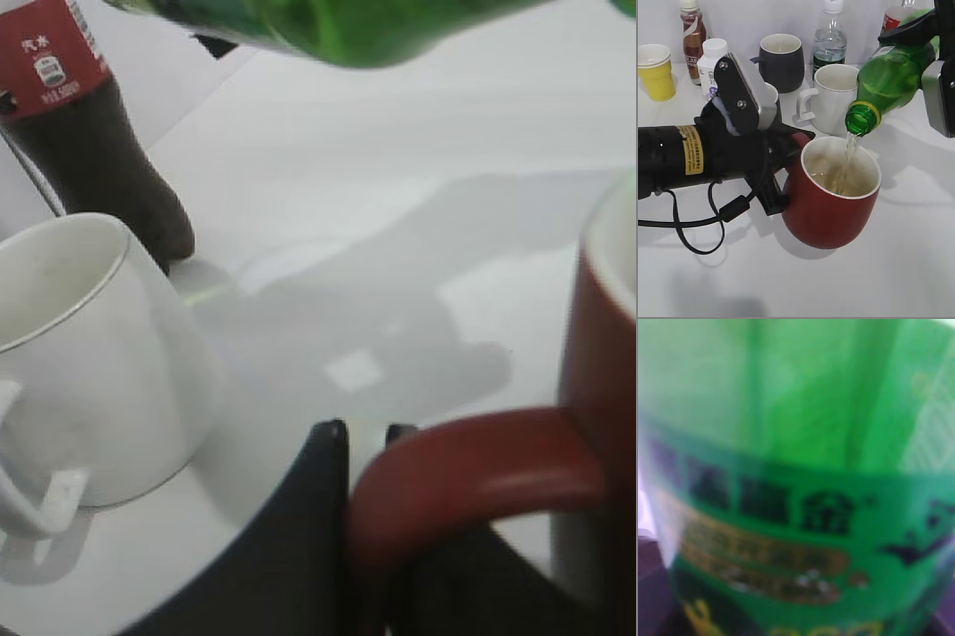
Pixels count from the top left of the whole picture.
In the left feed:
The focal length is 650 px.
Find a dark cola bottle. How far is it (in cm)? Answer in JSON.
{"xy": [72, 119], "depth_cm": 32.7}
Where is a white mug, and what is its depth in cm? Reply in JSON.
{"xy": [59, 358], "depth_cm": 22.5}
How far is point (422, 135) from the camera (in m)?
0.439
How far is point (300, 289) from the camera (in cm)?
34.4
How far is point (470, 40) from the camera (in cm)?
54.4
